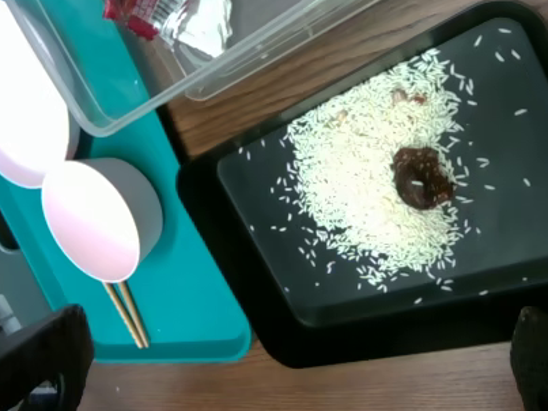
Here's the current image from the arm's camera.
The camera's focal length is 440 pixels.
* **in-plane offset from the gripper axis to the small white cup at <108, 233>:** Left 18.6 cm, down 16.2 cm.
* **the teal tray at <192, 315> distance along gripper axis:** 27.5 cm.
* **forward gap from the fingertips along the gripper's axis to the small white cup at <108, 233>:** 28.7 cm.
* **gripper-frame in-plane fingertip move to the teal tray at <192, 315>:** Left 11.1 cm, down 25.2 cm.
